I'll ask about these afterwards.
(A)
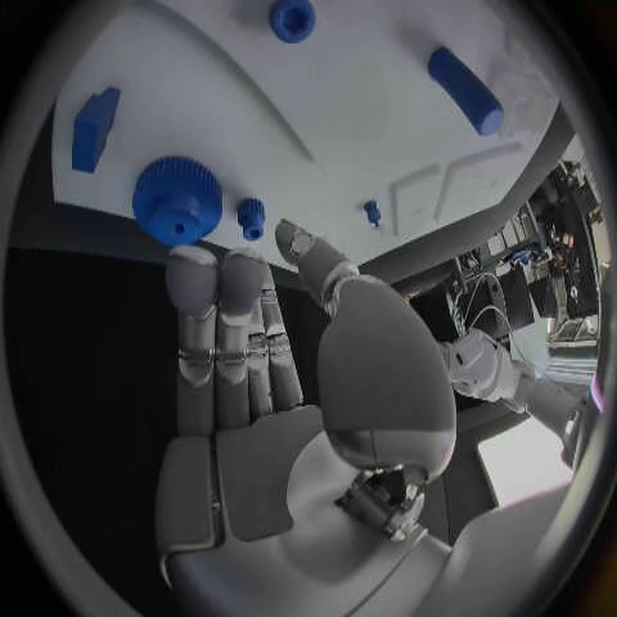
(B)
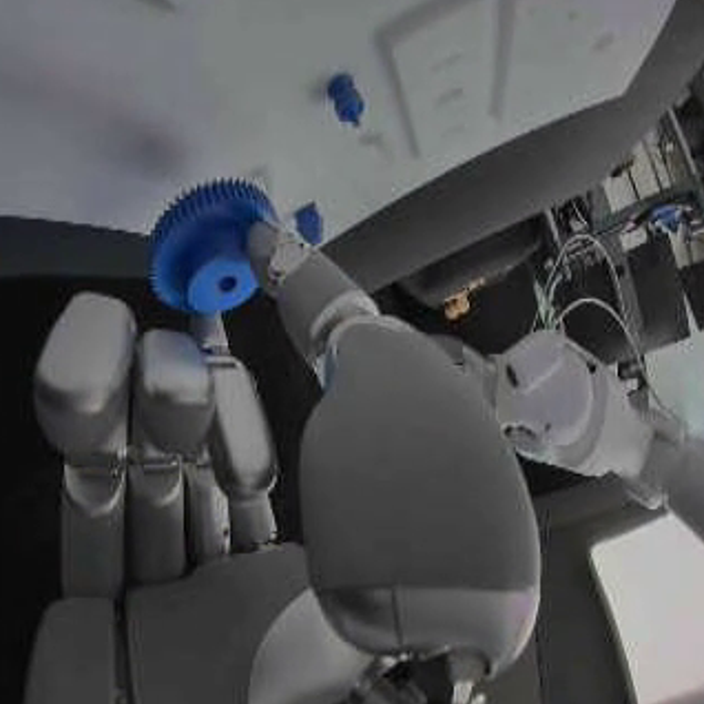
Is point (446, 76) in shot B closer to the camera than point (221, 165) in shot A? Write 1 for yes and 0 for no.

0

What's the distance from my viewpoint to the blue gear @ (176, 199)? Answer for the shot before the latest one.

around 73 millimetres

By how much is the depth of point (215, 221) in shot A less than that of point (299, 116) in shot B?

32 millimetres

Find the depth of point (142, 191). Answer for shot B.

around 123 millimetres

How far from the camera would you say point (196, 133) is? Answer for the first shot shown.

around 61 millimetres

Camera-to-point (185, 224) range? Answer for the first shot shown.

around 87 millimetres

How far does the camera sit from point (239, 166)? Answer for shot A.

around 90 millimetres

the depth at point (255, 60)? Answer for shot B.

around 96 millimetres

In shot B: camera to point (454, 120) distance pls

around 182 millimetres

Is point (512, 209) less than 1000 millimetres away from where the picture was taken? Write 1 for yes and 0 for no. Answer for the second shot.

1

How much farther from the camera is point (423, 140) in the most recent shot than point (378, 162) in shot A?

85 millimetres

